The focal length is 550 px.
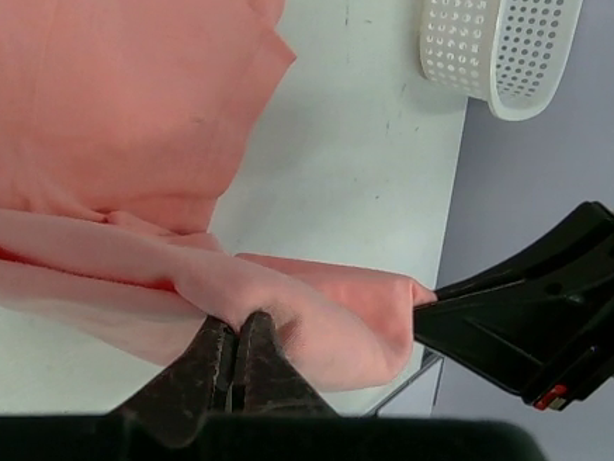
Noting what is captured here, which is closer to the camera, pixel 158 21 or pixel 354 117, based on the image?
pixel 158 21

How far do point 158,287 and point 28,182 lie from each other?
0.516ft

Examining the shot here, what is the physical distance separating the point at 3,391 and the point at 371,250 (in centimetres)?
39.9

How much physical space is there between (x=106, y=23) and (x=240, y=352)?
0.802 ft

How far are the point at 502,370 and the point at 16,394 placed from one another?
0.28 meters

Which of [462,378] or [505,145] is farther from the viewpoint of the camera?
[462,378]

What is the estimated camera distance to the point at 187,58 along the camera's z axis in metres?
0.34

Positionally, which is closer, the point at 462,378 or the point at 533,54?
the point at 533,54

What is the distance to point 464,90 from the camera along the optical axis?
553 millimetres

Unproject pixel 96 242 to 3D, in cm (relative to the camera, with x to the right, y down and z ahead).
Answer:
(-6.8, 0.4, 17.3)

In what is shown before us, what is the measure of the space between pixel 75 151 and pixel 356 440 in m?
0.30

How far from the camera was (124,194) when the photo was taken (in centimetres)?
32.6

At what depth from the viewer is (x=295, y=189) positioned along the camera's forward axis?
46.5 centimetres

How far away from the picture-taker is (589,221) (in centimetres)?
29.9

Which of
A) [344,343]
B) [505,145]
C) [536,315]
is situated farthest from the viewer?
[505,145]

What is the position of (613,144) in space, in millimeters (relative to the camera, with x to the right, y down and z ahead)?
(353, -99, 670)

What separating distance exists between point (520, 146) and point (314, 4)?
41.0 centimetres

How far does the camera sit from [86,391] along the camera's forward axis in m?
0.34

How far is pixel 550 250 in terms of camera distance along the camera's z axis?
11.89 inches

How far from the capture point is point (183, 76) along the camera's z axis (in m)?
0.34

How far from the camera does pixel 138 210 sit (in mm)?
335

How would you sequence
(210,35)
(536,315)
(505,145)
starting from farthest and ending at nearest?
(505,145), (210,35), (536,315)

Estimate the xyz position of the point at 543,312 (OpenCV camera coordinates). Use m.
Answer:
(0.122, 0.043, 0.294)
